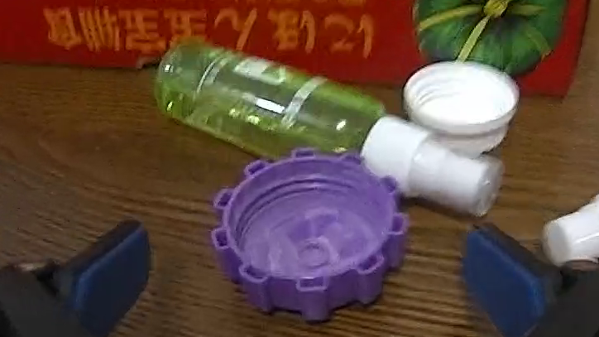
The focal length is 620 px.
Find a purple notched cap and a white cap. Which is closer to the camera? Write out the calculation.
Purple notched cap: pixel (309, 243), depth ≈ 15.6 cm
White cap: pixel (462, 107), depth ≈ 21.3 cm
Depths: 15.6 < 21.3
Answer: purple notched cap
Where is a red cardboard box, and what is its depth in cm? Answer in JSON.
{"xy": [226, 3], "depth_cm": 24.4}
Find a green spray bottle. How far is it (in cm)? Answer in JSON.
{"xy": [259, 103], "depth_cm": 20.5}
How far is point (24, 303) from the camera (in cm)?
7.7
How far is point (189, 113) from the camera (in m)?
0.223
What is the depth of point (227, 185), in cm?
20.9
